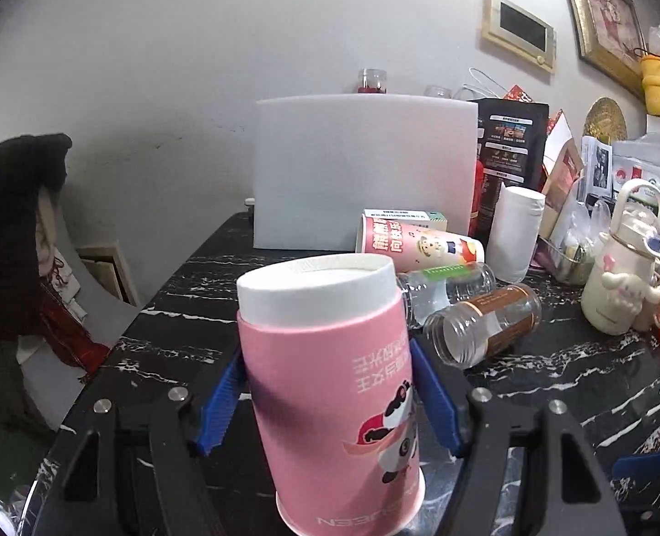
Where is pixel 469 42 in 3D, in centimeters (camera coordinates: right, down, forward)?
(33.1, -52.8, 43.7)

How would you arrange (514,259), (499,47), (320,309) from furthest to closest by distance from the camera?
1. (499,47)
2. (514,259)
3. (320,309)

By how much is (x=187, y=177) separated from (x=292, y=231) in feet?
1.269

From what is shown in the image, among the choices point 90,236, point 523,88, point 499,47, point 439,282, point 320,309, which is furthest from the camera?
point 90,236

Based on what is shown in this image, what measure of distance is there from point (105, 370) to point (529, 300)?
1.429 feet

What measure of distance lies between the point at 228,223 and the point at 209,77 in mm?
364

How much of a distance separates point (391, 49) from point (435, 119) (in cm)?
28.7

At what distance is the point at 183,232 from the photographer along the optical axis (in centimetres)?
68.9

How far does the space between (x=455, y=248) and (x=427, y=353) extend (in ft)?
0.835

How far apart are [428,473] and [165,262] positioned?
82.8 cm

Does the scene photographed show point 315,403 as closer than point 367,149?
Yes

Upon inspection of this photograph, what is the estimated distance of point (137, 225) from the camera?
0.687 m

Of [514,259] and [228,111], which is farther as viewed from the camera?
[228,111]

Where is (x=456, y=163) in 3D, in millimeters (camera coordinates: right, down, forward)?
(190, -156, 372)

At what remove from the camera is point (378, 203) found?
0.417m

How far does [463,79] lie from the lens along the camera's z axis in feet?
1.595

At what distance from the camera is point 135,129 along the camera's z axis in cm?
55.7

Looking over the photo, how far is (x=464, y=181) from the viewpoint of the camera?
0.380 m

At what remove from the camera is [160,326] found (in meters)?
0.279

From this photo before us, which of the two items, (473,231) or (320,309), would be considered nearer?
(320,309)

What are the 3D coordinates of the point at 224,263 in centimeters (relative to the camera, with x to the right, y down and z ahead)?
(-16.3, -0.6, 41.4)

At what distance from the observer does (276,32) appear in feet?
1.495

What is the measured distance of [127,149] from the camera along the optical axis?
1.908ft
